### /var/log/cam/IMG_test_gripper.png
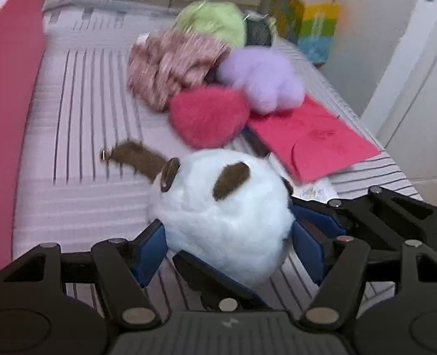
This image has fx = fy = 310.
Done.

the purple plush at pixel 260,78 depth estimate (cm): 25.2
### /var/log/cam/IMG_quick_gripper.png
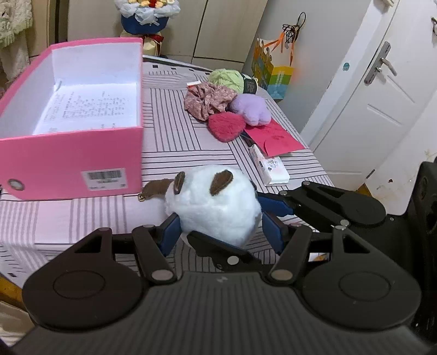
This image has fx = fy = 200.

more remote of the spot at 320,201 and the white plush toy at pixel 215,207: spot at 320,201
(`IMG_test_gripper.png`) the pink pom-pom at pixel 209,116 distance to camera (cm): 24.7
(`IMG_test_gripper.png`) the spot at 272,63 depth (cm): 26.7
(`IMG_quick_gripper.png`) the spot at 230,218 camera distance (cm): 14.4
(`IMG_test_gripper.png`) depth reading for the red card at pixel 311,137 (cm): 25.1
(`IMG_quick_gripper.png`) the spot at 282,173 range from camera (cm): 33.1
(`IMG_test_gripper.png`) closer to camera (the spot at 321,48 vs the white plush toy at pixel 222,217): white plush toy at pixel 222,217
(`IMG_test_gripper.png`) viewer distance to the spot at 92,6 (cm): 43.5
